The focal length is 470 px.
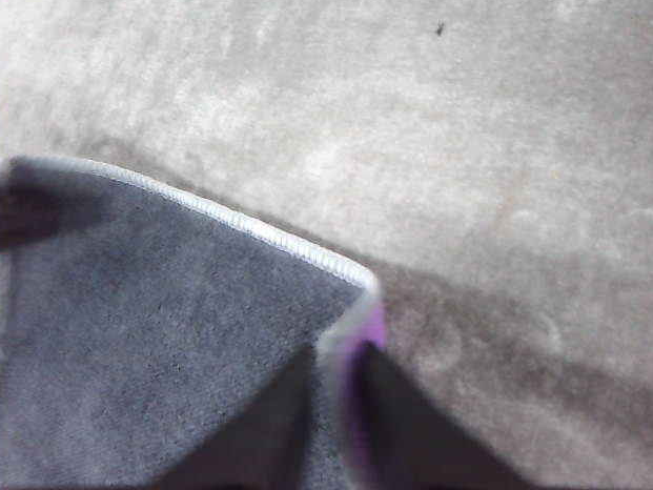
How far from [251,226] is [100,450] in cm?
10.9

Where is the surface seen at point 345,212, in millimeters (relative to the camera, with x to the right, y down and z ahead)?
(6, -11, 157)

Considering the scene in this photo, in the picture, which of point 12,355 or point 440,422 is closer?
point 440,422

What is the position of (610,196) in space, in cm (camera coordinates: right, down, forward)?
(6.9, -1.2, 11.5)

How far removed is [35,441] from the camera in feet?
0.720

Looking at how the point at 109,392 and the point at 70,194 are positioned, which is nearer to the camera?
the point at 109,392

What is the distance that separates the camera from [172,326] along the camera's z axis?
0.184 metres

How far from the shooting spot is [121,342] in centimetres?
20.0

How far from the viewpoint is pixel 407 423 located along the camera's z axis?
8.3 centimetres

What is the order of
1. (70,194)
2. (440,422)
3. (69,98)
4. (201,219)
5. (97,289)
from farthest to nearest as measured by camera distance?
(69,98) → (70,194) → (97,289) → (201,219) → (440,422)

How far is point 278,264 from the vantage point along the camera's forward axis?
0.161m

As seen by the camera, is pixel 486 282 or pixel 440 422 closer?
pixel 440 422

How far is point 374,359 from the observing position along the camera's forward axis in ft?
0.367

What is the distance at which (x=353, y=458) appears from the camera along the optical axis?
4.92 inches

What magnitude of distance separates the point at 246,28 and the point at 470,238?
0.142m

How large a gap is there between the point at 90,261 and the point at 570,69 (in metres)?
0.209

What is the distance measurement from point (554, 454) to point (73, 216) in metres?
0.229

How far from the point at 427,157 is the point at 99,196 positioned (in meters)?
0.162

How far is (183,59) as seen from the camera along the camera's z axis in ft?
0.759

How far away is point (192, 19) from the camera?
9.23 inches

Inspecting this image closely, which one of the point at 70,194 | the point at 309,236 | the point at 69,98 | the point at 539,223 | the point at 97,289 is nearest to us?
the point at 539,223

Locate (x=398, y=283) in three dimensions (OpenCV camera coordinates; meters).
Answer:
(0.021, 0.011, 0.141)

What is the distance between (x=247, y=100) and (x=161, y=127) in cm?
5.5
